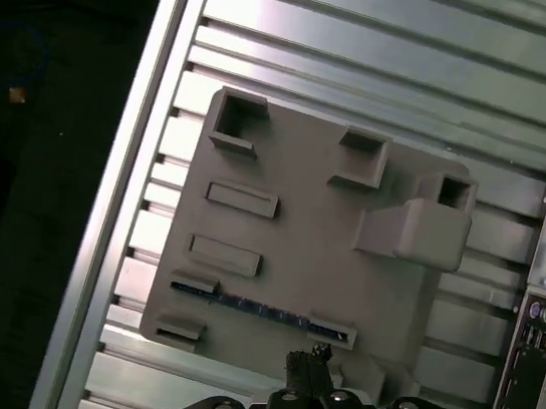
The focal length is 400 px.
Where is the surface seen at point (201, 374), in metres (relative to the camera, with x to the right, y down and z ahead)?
(-0.057, 0.136, 0.315)

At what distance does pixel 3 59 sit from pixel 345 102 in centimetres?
123.0

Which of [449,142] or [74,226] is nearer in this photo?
[449,142]

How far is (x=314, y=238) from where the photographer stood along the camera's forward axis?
0.314 metres

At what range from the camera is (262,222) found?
0.315 m

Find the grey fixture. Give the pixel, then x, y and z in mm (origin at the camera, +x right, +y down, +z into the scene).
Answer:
(303, 239), at (24, 27, 314)

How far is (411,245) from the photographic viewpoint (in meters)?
0.177

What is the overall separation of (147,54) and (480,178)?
0.961 ft

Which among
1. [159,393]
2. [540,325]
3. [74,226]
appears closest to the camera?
[540,325]

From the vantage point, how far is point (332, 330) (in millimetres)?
289

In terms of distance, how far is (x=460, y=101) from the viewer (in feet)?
1.076

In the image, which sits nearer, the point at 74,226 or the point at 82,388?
the point at 82,388

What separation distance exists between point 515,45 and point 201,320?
34.5 cm

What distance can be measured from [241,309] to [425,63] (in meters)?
0.248

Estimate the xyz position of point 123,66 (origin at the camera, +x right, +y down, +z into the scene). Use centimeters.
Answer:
(-42.7, -39.5, 115.1)

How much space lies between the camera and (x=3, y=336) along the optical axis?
1.104m

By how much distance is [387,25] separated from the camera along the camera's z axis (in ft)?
1.088

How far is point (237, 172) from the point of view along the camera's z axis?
12.52 inches
